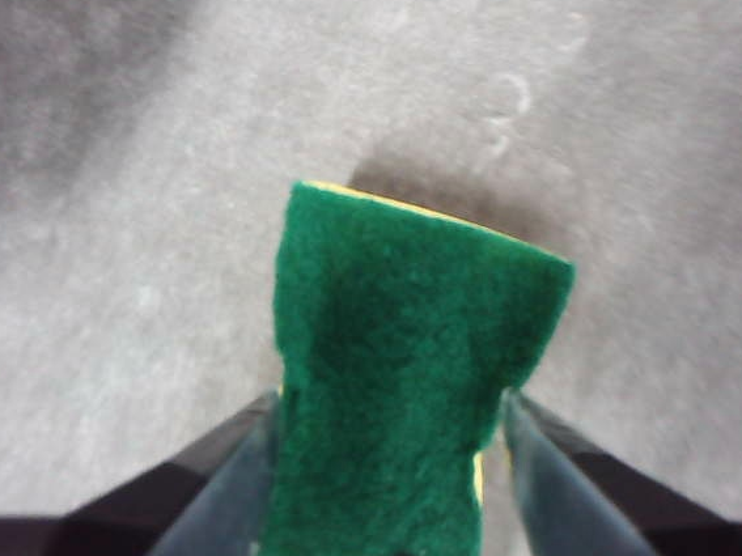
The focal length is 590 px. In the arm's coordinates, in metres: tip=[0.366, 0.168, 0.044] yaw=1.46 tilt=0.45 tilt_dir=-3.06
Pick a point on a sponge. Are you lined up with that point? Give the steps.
Sponge: pixel (414, 310)
Where the gripper would land: (393, 406)
Offset right in the image ≈ 0.005 m
Offset up in the image ≈ 0.022 m
Image right, in the arm's axes = (cos(yaw), sin(yaw)) = (cos(1.46), sin(1.46)) = (0.111, 0.994)
Image up, in the arm's axes = (-sin(yaw), cos(yaw)) = (-0.994, 0.111)
Move = offset right * image right + offset up * image up = 0.005 * (0.111, 0.994) + 0.022 * (-0.994, 0.111) = (-0.021, 0.007) m
Target = tip + move = (0.366, 0.168) + (-0.021, 0.007) = (0.345, 0.175) m
Distance to move = sqrt((-0.021)^2 + 0.007^2) = 0.022 m
Lined up (within 0.02 m)? 0.022 >= 0.02, so no
